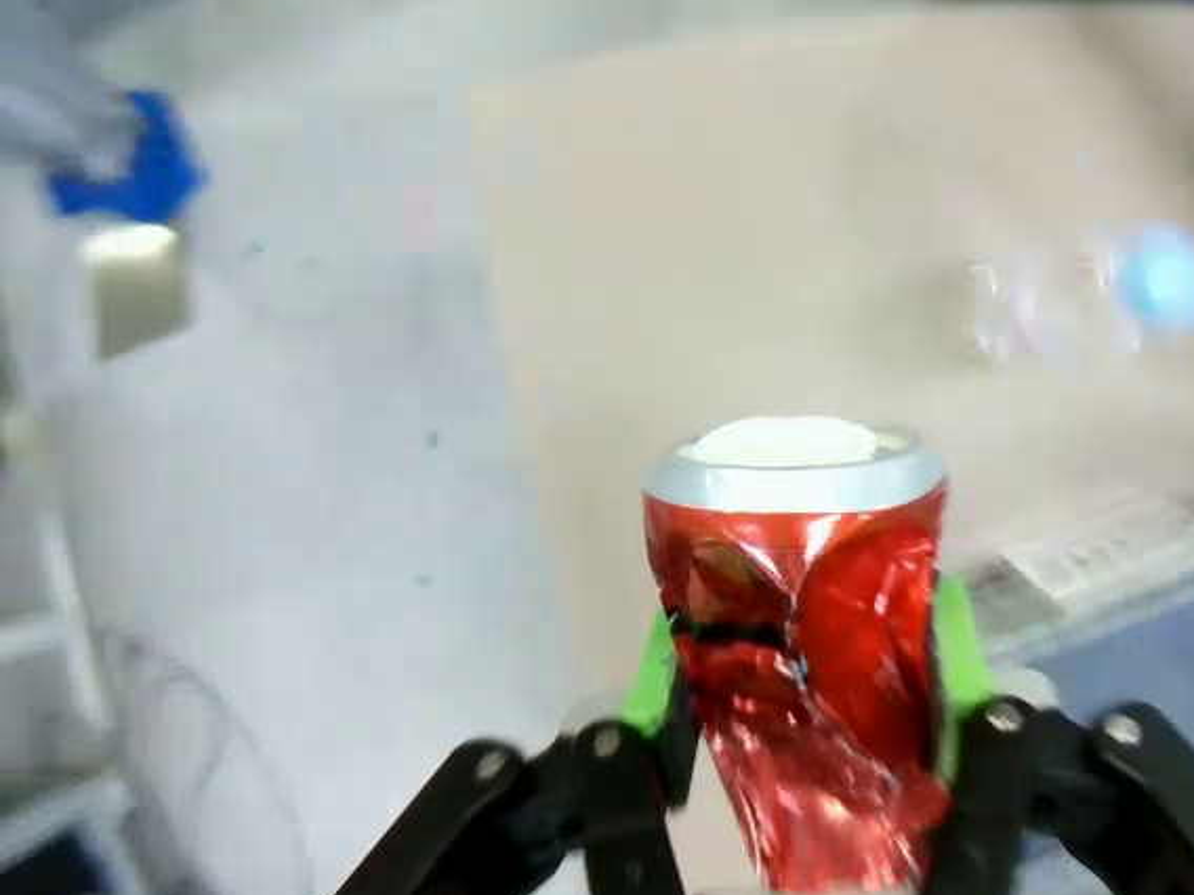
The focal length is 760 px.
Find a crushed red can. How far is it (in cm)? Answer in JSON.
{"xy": [791, 526], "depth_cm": 10.8}
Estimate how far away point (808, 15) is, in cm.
131.5
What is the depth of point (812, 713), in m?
0.11
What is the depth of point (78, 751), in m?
1.24
